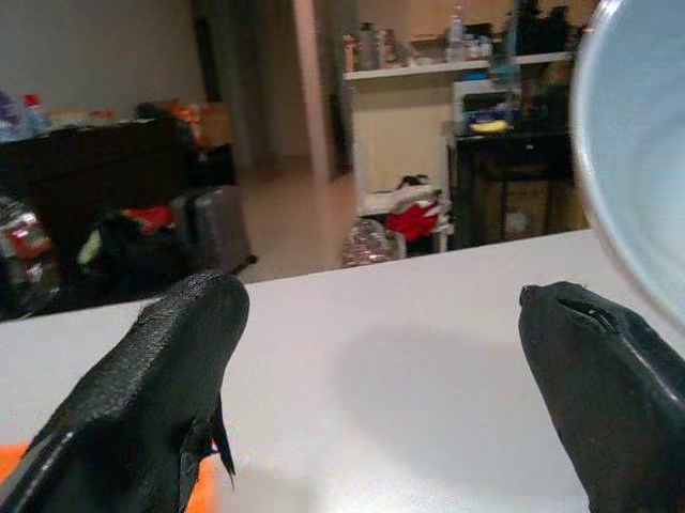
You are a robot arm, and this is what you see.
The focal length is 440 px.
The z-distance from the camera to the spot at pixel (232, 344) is 9.4 cm.
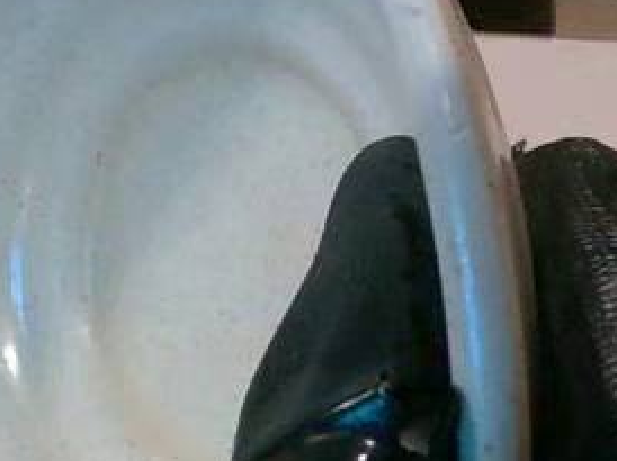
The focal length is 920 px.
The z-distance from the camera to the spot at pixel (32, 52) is 14.4 cm.
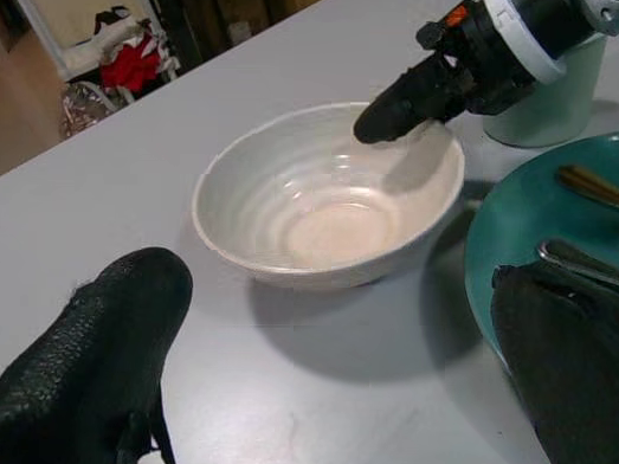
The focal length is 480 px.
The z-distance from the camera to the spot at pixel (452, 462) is 21.0 cm.
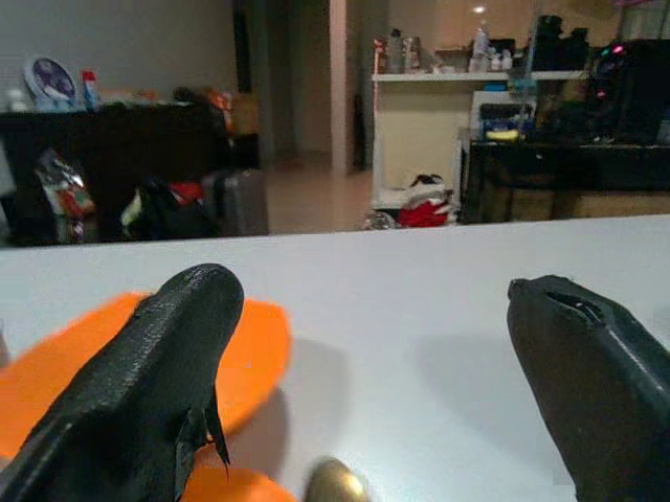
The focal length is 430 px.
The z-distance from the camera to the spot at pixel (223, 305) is 8.8 cm.
